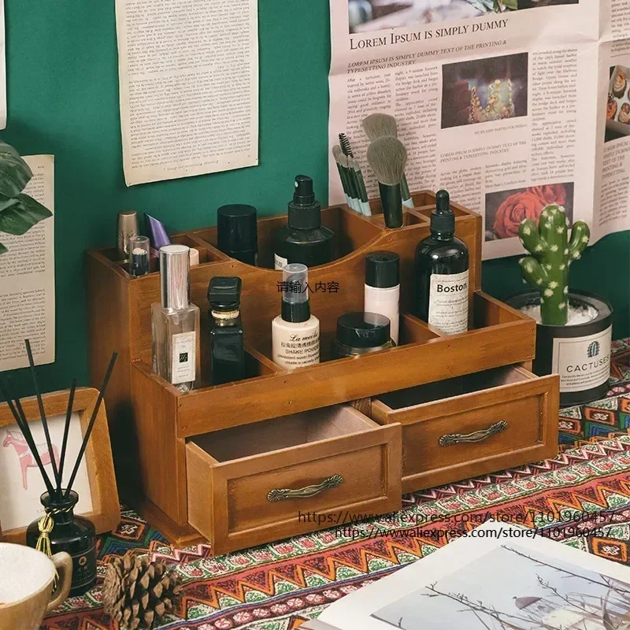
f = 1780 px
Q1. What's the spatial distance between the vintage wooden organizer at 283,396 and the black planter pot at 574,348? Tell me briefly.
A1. Estimated: 0.28 metres.

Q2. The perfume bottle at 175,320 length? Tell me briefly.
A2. 0.10 metres, roughly.

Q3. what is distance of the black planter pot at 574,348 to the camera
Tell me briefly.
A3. Maybe 1.39 metres.

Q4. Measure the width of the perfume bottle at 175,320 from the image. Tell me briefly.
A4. 0.03 metres, roughly.

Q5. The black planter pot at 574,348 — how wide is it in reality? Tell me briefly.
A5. 0.06 metres, roughly.

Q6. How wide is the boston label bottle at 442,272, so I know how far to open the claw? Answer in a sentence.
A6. I'd say 0.04 metres.

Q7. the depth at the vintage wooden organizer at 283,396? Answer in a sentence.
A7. The vintage wooden organizer at 283,396 sits about 1.23 metres away.

